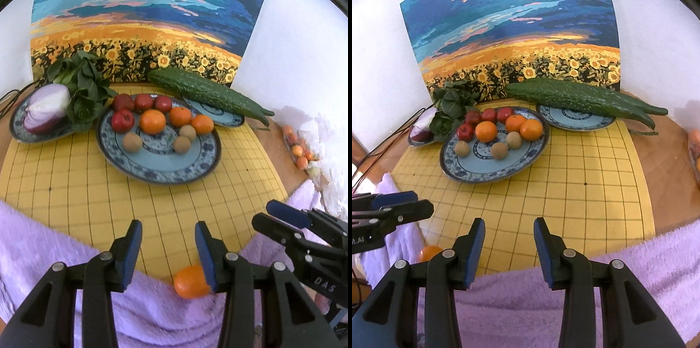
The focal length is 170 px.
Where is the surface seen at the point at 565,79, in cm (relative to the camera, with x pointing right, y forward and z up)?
(9.3, 32.3, 21.4)

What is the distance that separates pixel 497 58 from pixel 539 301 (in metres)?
0.42

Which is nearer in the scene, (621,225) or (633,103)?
(621,225)

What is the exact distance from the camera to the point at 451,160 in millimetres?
240

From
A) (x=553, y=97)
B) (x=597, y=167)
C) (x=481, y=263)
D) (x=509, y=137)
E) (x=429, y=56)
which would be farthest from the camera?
(x=429, y=56)

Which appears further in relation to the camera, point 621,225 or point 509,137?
point 509,137

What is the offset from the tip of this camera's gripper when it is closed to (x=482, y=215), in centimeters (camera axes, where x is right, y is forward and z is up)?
(-4.0, 5.8, -0.8)

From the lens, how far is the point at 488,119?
10.48 inches

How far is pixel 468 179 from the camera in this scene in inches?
8.06

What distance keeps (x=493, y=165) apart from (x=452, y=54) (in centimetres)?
30.7

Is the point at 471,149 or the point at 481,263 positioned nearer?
the point at 481,263

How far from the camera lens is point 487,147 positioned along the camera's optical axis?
0.25m

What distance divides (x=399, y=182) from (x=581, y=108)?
0.36m

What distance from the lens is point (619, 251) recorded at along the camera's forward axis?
0.13 m

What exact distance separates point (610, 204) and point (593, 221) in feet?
0.10

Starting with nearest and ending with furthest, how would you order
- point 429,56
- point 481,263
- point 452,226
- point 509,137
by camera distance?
point 481,263 → point 452,226 → point 509,137 → point 429,56

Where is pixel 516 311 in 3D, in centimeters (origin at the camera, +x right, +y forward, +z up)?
(-0.5, 10.2, -11.3)

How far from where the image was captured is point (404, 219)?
10.9 cm

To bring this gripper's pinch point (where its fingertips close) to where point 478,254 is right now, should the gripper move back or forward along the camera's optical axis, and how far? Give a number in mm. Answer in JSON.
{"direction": "back", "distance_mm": 40}

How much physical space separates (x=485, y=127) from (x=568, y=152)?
128 millimetres

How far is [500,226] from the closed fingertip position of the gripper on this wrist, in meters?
0.05

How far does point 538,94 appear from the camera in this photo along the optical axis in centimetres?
26.1

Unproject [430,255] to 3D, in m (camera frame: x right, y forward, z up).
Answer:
(-0.094, 0.130, -0.082)

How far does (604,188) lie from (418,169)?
0.30 m

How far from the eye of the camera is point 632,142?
22.3cm

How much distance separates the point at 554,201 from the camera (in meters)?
0.18

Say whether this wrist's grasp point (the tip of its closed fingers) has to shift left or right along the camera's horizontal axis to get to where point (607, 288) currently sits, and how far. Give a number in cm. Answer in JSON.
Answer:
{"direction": "right", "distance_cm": 5.2}
